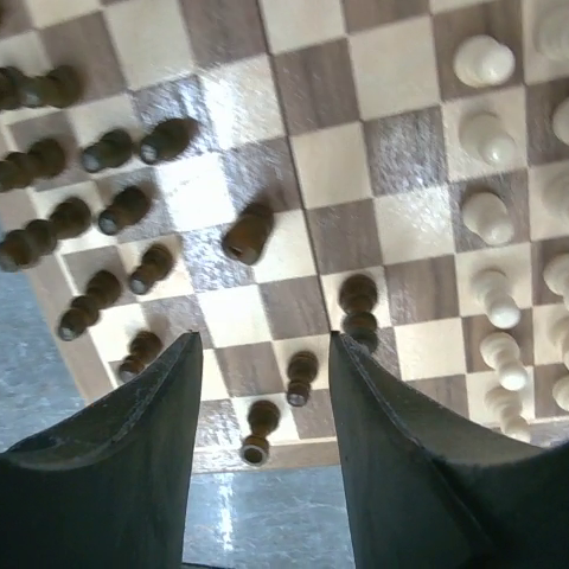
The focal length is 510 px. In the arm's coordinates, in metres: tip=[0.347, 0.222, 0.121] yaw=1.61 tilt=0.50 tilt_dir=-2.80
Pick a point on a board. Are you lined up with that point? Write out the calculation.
Board: pixel (317, 88)
Where the gripper would land: (296, 252)
Error right in the image ~ 0.008 m
Error up in the image ~ 0.067 m
Image right, in the arm's axes = (cos(yaw), sin(yaw)) = (cos(1.61), sin(1.61)) = (-0.039, 0.999)
Image up, in the arm's axes = (-sin(yaw), cos(yaw)) = (-0.999, -0.039)
Move = error right * image right + error up * image up = 0.008 * (-0.039, 0.999) + 0.067 * (-0.999, -0.039) = (-0.067, 0.005) m
New position = tip + move = (0.347, 0.222) + (-0.067, 0.005) = (0.280, 0.227) m
Length of the move = sqrt((-0.067)**2 + 0.005**2) = 0.067 m
Lined up (within 0.02 m)? 0.067 >= 0.02, so no
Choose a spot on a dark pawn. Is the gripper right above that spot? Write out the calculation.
Dark pawn: pixel (80, 317)
Where the gripper would land: (296, 252)
Error right in the image ~ -0.088 m
Error up in the image ~ -0.022 m
Image right, in the arm's axes = (cos(yaw), sin(yaw)) = (cos(1.61), sin(1.61)) = (-0.039, 0.999)
Image up, in the arm's axes = (-sin(yaw), cos(yaw)) = (-0.999, -0.039)
Move = error right * image right + error up * image up = -0.088 * (-0.039, 0.999) + (-0.022) * (-0.999, -0.039) = (0.025, -0.087) m
New position = tip + move = (0.347, 0.222) + (0.025, -0.087) = (0.372, 0.135) m
Length of the move = sqrt(0.025**2 + (-0.087)**2) = 0.091 m
Lined up (within 0.02 m)? 0.091 >= 0.02, so no
